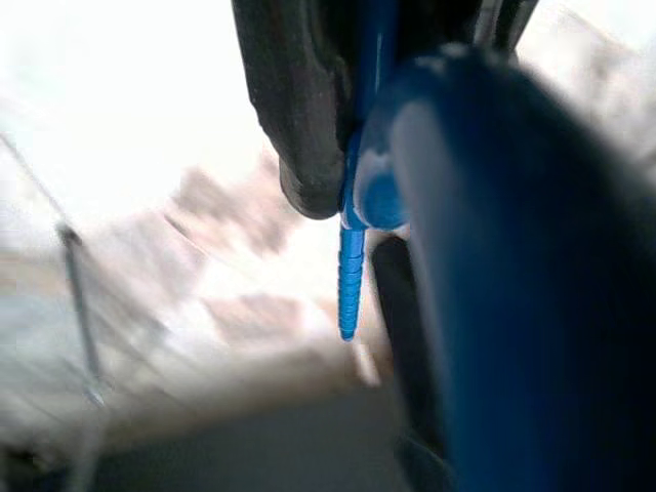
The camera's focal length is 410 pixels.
Q1. How far away does the surface at column 182, row 271 sit from the point where this was shot (millimetres)?
A1. 1057 mm

Q2. For this image, determine the depth of the surface at column 120, row 287. Measure in millimetres.
A2. 1046 mm

Q3. Estimate the true distance between the surface at column 257, row 260 and the surface at column 242, row 248. Measure in millimetres.
A3. 62 mm

Q4. Need the closer of the surface at column 570, row 334 and the surface at column 257, row 260 to the camera.
A4. The surface at column 570, row 334

Q5. Please report the distance between the lens and the surface at column 242, row 248. Measure in millimetres.
A5. 1050 mm

